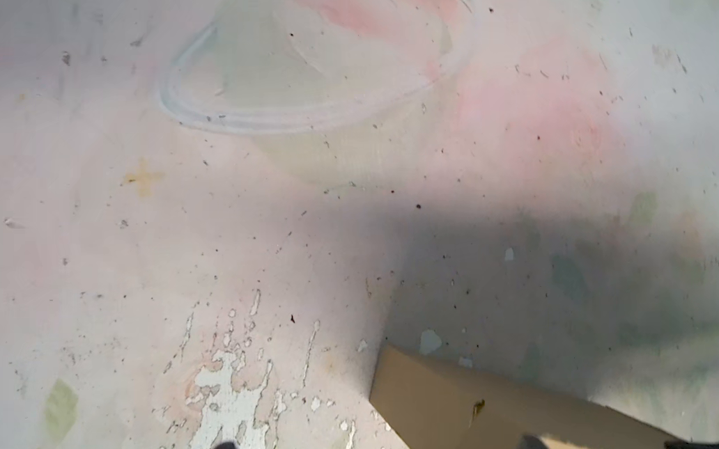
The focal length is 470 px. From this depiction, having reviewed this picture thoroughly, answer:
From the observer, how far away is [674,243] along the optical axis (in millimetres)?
473

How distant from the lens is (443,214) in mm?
386

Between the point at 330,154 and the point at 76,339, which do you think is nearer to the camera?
the point at 76,339

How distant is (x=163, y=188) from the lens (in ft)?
1.045

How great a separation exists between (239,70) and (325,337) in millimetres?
192

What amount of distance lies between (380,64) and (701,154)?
386 millimetres

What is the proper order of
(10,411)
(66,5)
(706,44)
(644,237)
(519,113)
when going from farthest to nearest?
(706,44), (644,237), (519,113), (66,5), (10,411)

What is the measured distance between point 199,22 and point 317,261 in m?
0.183

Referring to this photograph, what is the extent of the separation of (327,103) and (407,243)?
12.1cm

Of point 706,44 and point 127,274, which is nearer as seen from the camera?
point 127,274

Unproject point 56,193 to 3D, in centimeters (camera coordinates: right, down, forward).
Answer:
(-18.8, -1.9, 29.8)

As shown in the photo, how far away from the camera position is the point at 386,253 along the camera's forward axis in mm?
367

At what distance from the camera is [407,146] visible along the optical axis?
381mm

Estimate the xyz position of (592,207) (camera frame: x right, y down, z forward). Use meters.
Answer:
(0.223, -0.015, 0.441)

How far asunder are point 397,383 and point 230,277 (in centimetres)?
13.1

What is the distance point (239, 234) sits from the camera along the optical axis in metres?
0.332

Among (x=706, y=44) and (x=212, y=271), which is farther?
(x=706, y=44)

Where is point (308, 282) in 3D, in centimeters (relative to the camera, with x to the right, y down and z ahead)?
(-3.7, 3.8, 34.5)

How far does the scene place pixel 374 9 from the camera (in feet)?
1.252

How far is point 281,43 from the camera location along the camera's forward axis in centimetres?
35.3

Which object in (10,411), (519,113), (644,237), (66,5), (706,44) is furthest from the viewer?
(706,44)

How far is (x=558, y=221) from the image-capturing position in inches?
16.73

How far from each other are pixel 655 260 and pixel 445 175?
24.4 centimetres
